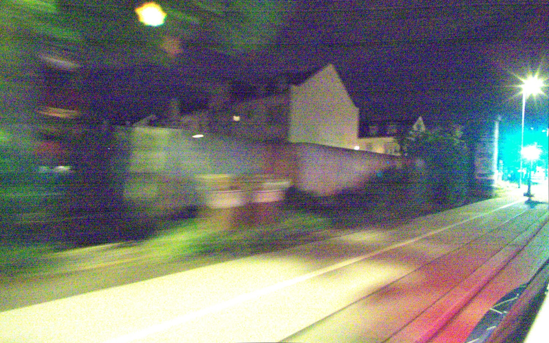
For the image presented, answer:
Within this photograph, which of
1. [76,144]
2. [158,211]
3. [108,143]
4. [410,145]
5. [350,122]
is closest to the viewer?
[158,211]

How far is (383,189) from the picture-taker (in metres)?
8.11

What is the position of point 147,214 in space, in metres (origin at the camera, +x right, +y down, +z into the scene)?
(-2.38, 0.86, 5.49)

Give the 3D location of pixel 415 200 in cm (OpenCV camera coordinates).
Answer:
(479, 104, 938)

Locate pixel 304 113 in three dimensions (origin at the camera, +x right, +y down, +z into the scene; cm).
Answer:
(276, -421, 2290)

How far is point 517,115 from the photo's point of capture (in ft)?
114

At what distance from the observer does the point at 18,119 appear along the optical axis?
11032mm

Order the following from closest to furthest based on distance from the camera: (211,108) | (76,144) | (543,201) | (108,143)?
(76,144) < (108,143) < (543,201) < (211,108)

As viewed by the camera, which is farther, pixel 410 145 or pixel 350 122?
pixel 350 122

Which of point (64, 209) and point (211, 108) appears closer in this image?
point (64, 209)

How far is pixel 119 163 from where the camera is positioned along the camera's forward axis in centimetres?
664

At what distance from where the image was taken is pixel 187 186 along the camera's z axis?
560cm

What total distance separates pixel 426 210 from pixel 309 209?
495 centimetres

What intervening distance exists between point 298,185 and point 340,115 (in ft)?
68.5

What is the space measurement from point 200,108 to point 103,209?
2951 cm

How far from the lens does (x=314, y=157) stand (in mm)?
7287

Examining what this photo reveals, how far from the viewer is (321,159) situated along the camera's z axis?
7504 mm

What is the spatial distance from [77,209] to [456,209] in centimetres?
1118

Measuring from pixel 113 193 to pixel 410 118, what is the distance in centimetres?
4280

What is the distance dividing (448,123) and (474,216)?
703 inches

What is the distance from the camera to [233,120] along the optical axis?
2748 cm

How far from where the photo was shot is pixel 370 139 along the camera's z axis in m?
41.4
